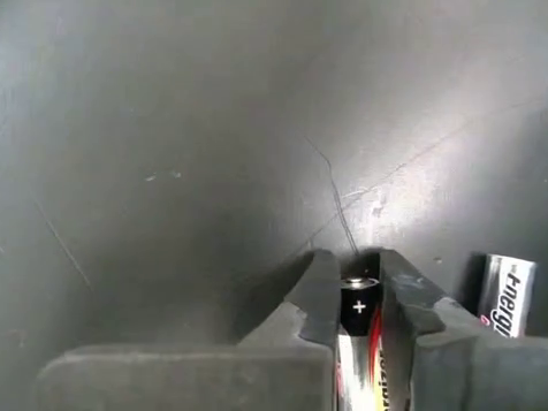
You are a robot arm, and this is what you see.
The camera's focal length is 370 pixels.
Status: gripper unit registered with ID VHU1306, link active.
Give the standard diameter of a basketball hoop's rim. A standard basketball rim is 18 inches, or about 46 centimetres, in diameter.
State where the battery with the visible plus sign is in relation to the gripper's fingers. Between the gripper's fingers
I need the actual distance from the silvery battery near <359, 314> to the point at <348, 311>, not the on-screen one. Report lengths in metres. Number only. 0.003
Tell me how far it is between the point at <160, 175> and the point at <24, 271>. Report lengths in metres. Number only. 0.042
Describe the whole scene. A gripper with dark grey fingers reaches in from the bottom of the view, with a battery between its fingers. Another battery lies off to the right on a scuffed, dark grey surface. Light reflects off the surface toward the upper right.
What's the range from the camera to the silvery battery near <359, 314> (metres)? Number only. 0.092
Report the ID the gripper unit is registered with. The gripper unit is registered with ID VHU1306.
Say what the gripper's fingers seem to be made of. Dark grey rubber or plastic
